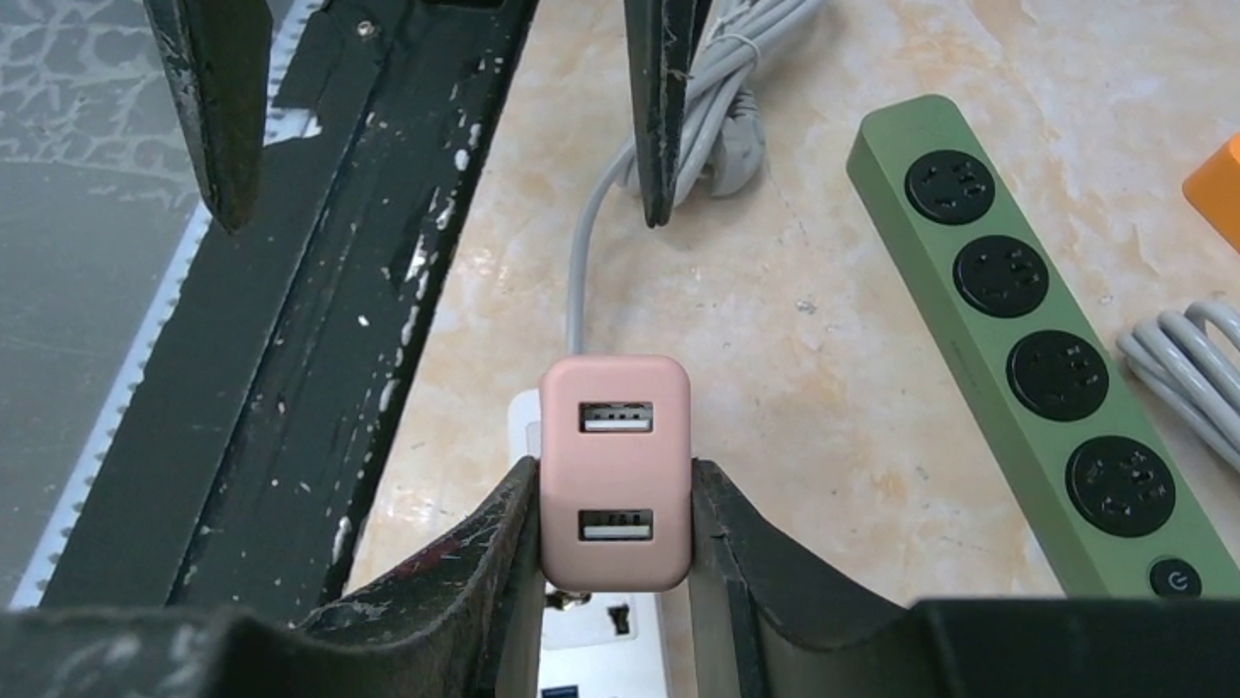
If something moved straight from the lens to each object at the same pace, which trip, to the white power strip or the pink plug, would be quicker? -> The pink plug
Suppose a person claims the pink plug is farther from the lens than the white power strip. Is that person right or wrong? -> Wrong
